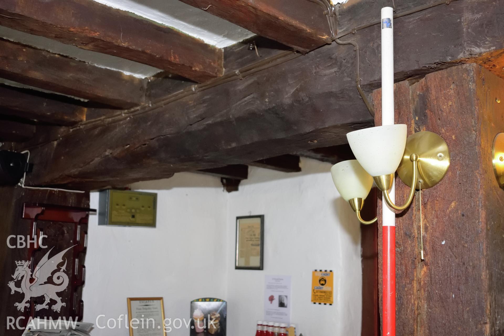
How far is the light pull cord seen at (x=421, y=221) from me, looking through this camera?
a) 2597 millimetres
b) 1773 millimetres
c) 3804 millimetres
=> b
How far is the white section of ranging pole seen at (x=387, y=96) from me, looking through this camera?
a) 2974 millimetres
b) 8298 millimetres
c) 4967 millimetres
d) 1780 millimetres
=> d
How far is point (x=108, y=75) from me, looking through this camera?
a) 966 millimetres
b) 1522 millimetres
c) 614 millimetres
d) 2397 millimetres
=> d
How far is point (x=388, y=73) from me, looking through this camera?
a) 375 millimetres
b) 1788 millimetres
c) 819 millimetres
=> b
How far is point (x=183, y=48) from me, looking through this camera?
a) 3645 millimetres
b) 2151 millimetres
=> b
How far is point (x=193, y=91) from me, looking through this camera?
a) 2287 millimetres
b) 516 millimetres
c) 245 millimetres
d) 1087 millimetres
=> a
